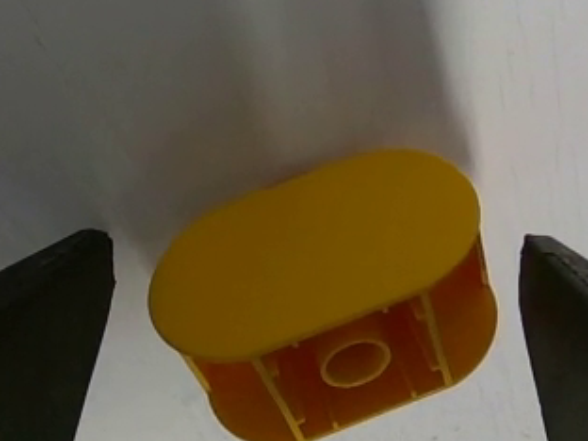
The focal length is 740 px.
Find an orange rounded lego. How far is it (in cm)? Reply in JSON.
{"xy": [325, 294], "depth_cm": 12.8}
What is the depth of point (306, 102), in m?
0.148
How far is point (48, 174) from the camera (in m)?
0.142
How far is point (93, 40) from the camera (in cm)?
12.8
